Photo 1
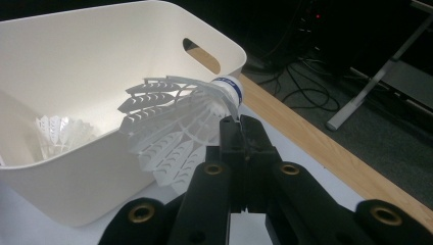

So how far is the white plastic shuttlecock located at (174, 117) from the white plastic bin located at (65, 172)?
Around 8.6 cm.

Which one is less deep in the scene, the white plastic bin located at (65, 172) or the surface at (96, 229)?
The white plastic bin located at (65, 172).

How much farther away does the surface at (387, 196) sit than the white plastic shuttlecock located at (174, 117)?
Around 21.5 cm.

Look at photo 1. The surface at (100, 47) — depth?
Around 30.6 cm.

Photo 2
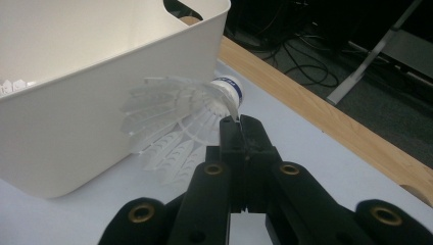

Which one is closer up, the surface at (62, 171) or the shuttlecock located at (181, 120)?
The shuttlecock located at (181, 120).

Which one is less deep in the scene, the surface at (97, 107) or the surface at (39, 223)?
The surface at (97, 107).

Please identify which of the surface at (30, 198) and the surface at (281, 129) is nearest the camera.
The surface at (30, 198).

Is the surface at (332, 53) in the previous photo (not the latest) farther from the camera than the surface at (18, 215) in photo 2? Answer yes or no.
Yes.

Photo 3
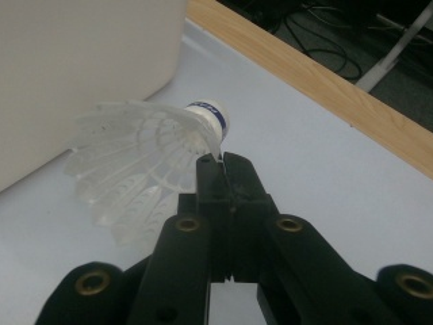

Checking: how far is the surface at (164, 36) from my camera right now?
Around 21.7 cm.

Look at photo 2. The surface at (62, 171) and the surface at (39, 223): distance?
Around 6.4 cm.

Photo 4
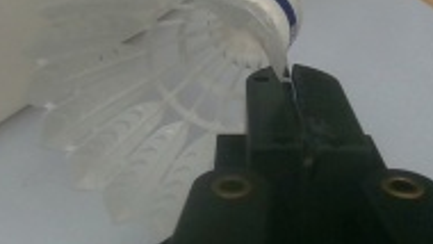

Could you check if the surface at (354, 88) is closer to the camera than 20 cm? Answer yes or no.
No.

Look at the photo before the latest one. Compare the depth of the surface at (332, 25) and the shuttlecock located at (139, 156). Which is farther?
The surface at (332, 25).

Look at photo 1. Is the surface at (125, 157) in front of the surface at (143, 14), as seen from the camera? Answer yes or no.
Yes.

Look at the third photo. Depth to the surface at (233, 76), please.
Around 31.5 cm.

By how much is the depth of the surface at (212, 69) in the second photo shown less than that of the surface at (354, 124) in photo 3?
7.1 cm.

